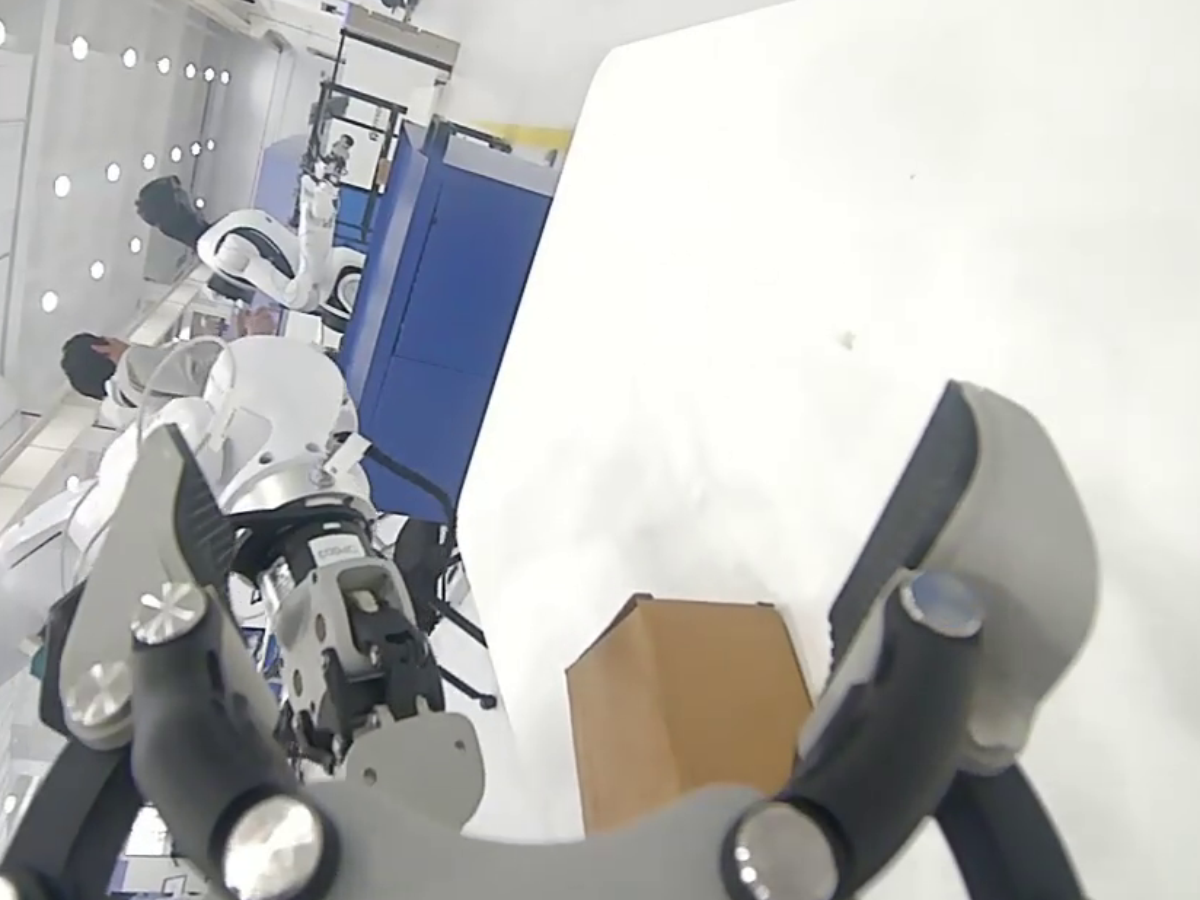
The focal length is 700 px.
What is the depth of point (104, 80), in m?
5.70
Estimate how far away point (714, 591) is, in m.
0.39
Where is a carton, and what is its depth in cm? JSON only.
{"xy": [688, 693], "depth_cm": 28.6}
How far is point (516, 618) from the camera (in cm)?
62.4
